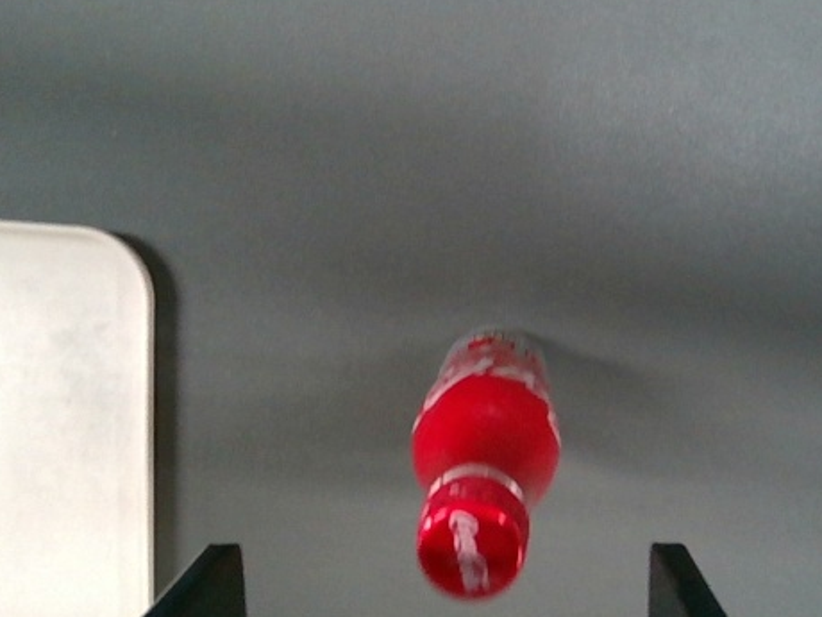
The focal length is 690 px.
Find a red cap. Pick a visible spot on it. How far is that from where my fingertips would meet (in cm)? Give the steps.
Where the fingertips would meet: pixel (438, 558), depth ≈ 15.5 cm
Red cap: pixel (476, 521), depth ≈ 16.9 cm
Ahead = object depth − fingertip depth = 16.9 − 15.5 = 1.4 cm
Right of the fingertips ≈ 0.8 cm
Down from the fingertips ≈ -0.4 cm
Straight-line distance = √(ahead² + right² + down²) = √(1.4² + 0.8² + (-0.4)²) = 1.7 cm
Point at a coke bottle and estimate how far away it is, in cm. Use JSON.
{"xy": [486, 440], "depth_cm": 20.5}
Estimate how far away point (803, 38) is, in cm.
32.0
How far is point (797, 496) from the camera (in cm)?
35.0
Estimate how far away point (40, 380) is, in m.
0.349
